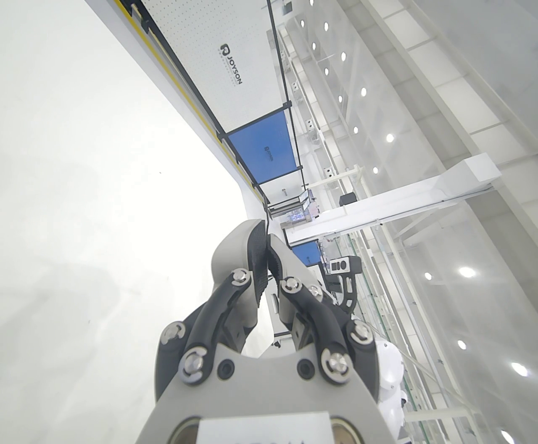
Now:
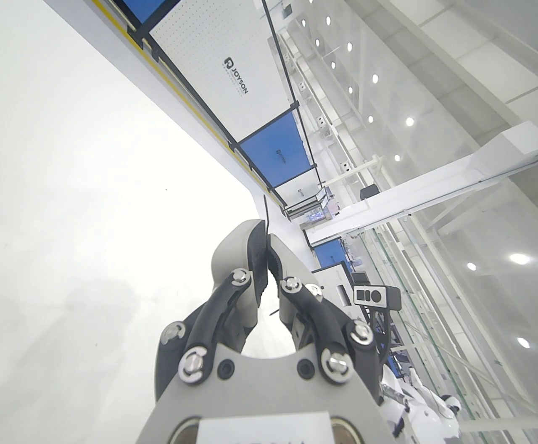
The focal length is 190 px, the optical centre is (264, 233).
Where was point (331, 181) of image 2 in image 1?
[314, 184]
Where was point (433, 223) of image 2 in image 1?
[400, 234]
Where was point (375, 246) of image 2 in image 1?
[348, 251]
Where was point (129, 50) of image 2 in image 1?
[117, 16]
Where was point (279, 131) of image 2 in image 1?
[269, 128]
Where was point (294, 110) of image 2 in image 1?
[286, 109]
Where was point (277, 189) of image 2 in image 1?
[262, 186]
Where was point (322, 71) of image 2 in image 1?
[315, 75]
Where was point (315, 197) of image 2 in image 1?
[298, 198]
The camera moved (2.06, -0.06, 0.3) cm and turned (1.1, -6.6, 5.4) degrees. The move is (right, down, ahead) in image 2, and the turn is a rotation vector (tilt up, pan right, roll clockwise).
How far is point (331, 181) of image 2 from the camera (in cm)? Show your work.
Match in image 1: (314, 184)
Lens distortion: small
Without the rotation = (314, 184) rotated by (-1.1, 6.6, -5.4) degrees = (333, 180)
Shift in x = 333 - 331 = 2 px, too small to triangulate
Estimated depth ~ 435.8 cm
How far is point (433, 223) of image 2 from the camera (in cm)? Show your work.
Match in image 1: (400, 234)
Lens distortion: small
Without the rotation = (400, 234) rotated by (-1.1, 6.6, -5.4) degrees = (436, 223)
Shift in x = 436 - 433 = 3 px, too small to triangulate
Estimated depth ~ 370.4 cm
